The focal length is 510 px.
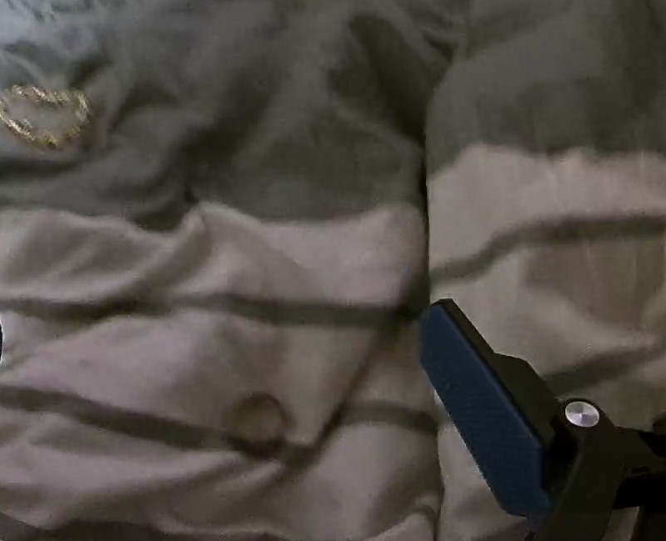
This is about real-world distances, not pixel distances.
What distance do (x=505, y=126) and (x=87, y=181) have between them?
0.193 metres

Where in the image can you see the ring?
(259,418)

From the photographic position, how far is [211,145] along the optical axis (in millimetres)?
241

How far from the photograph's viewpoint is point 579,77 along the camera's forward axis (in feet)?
0.681

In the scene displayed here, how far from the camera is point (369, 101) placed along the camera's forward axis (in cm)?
24.7

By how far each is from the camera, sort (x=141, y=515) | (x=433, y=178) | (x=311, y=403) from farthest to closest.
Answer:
(x=433, y=178), (x=311, y=403), (x=141, y=515)

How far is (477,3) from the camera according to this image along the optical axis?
10.90 inches

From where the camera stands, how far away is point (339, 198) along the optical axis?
0.723 ft

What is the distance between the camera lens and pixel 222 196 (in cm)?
23.1

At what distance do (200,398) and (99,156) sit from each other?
0.132 m

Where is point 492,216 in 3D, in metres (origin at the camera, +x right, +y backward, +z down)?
(0.061, -0.188, -0.018)

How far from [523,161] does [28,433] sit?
212 millimetres

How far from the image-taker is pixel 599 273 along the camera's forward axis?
161 millimetres

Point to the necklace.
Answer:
[42,117]

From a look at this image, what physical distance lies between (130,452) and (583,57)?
25.3 cm

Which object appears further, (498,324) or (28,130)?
(28,130)

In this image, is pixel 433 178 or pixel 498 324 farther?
pixel 433 178

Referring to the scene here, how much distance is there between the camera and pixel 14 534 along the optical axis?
0.425 ft

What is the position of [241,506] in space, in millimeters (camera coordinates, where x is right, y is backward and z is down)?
(-27, -168, 85)
